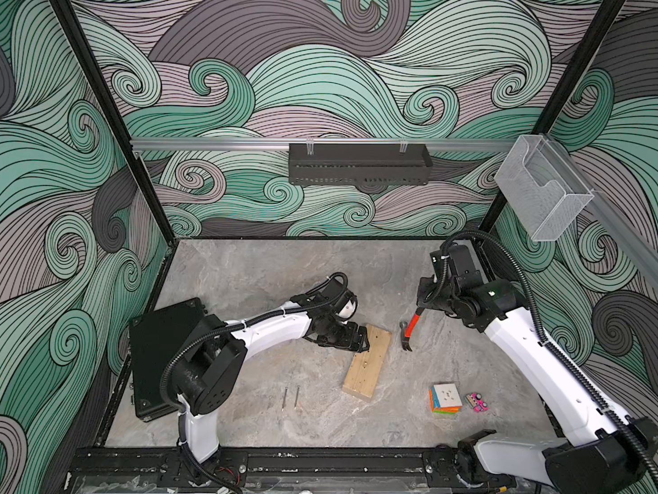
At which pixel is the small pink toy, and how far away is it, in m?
(474, 399), 0.830 m
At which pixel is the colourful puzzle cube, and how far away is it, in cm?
(443, 399), 80.3 cm
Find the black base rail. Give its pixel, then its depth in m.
(426, 466), 0.749 m
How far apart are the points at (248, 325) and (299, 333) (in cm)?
12.7
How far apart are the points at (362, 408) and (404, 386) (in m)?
0.132
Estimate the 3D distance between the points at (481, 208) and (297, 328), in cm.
91.3
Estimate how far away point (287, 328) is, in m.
0.591
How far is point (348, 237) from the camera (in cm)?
127.7
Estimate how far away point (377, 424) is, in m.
0.816
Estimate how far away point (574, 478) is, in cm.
42.1
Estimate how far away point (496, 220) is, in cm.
116.8
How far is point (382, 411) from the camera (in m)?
0.839
